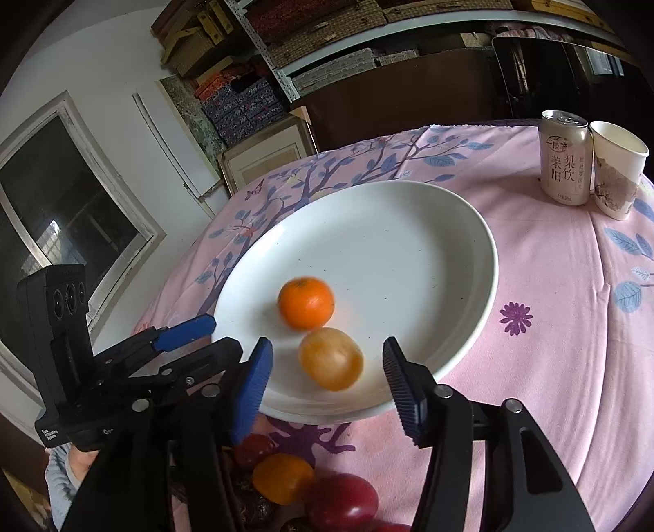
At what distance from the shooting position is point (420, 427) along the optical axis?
68 mm

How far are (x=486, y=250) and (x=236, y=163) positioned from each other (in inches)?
56.23

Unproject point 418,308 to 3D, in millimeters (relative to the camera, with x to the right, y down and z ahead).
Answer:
(66, 22, 178)

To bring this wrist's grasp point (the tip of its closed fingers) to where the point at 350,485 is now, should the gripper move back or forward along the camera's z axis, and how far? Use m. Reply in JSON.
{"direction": "back", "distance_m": 0.032}

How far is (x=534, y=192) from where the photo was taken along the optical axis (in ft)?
0.637

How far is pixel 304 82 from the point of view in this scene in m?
0.905

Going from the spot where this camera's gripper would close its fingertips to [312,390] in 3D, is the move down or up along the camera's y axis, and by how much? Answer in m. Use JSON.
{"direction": "down", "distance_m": 0.042}

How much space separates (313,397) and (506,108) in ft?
3.558

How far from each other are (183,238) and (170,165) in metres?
0.438

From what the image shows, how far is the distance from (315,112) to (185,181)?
81.9 cm

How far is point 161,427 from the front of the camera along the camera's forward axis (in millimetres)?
60

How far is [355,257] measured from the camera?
245 millimetres

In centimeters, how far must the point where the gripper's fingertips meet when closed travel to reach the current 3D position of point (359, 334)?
6.1

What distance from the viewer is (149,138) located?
95.8 cm

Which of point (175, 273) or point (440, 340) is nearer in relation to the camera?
point (440, 340)

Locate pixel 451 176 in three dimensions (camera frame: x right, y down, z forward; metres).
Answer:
(0.154, -0.128, 0.272)

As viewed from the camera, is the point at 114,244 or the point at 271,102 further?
the point at 114,244

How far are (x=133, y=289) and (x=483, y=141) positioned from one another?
141.6 centimetres

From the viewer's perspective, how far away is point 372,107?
2.816ft

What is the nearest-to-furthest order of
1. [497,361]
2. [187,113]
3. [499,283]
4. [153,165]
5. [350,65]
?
[497,361] → [499,283] → [350,65] → [153,165] → [187,113]

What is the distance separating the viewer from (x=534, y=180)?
0.203 meters

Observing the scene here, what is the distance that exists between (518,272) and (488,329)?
5.8 centimetres

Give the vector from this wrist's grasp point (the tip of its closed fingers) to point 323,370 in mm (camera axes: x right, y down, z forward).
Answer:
(-4, 17, 13)

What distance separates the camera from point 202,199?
51.41 inches

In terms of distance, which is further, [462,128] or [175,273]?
[175,273]

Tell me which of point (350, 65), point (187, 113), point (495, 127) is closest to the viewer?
point (495, 127)

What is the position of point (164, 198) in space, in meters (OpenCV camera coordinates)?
(-0.896, -0.439, 1.111)
